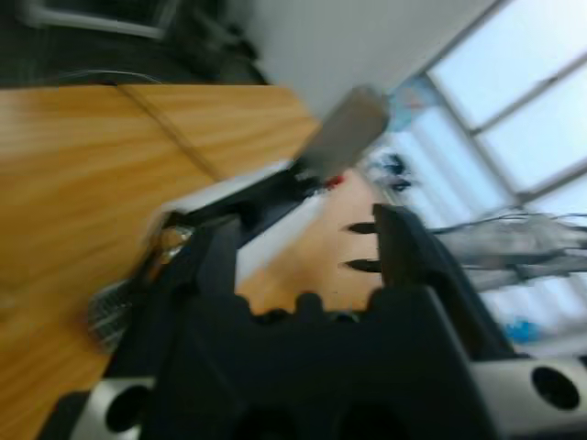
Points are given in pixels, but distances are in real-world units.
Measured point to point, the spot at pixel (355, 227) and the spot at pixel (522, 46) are 261.8 cm apart.
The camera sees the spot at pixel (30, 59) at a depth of 113.5 cm.
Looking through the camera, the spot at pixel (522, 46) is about 204.0 cm away.
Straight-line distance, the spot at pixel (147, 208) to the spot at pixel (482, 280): 68.6 cm.
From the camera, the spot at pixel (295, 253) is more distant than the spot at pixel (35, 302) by 31.7 cm.
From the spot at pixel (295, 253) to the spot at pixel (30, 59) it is 152.9 cm.
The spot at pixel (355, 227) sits 57.8 cm from the camera.
